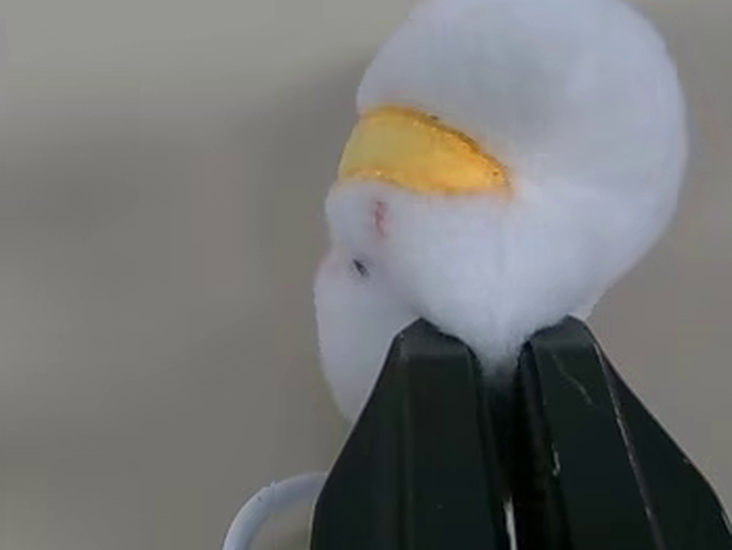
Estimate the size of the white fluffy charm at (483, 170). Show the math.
Real span ≈ 4.3 cm
Endpoints: (327, 227), (684, 98)
Apparent span = sqrt((684 - 327)^2 + (227 - 98)^2) = 380 px
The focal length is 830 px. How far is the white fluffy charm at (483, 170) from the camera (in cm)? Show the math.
Depth = focal length * real span / apparent span = 830 * 4.3 / 380 = 9.4 cm
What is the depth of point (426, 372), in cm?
7.6
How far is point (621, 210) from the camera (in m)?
0.09
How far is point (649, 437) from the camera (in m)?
0.07
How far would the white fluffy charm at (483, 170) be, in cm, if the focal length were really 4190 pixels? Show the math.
Depth = focal length * real span / apparent span = 4190 * 4.3 / 380 = 47.4 cm
